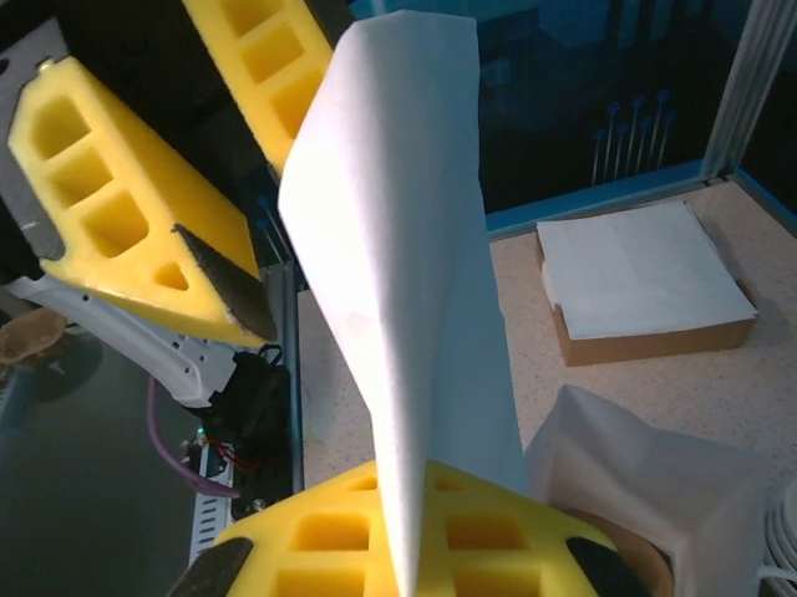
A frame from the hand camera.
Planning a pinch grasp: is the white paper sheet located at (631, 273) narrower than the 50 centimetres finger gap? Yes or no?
Yes.
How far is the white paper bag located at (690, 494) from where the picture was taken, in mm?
309
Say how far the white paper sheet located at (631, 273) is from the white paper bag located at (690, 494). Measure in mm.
346
